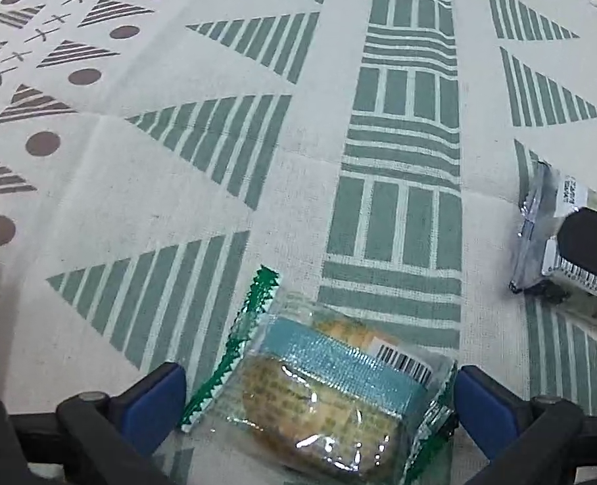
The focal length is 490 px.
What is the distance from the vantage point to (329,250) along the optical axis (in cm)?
18.0

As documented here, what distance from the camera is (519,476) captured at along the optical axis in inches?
2.57

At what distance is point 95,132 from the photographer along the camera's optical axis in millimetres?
201

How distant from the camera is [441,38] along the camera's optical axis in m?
0.260

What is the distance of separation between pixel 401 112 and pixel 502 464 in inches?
7.25

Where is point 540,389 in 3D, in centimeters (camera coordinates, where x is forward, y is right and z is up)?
(15.6, 8.7, -5.3)

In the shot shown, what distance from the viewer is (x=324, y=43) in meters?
0.248

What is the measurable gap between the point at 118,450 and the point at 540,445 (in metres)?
0.074

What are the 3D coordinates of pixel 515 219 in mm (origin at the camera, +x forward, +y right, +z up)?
(195, 92, 10)

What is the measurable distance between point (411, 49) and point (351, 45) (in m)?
0.034

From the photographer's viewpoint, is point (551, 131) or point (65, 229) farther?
point (551, 131)

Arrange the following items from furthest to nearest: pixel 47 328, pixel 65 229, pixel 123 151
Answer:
pixel 123 151
pixel 65 229
pixel 47 328

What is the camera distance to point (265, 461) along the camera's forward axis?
0.454ft

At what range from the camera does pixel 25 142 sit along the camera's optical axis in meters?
0.195

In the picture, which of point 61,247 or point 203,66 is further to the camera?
point 203,66

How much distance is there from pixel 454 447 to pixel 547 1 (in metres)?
0.324

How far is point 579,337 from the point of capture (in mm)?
168
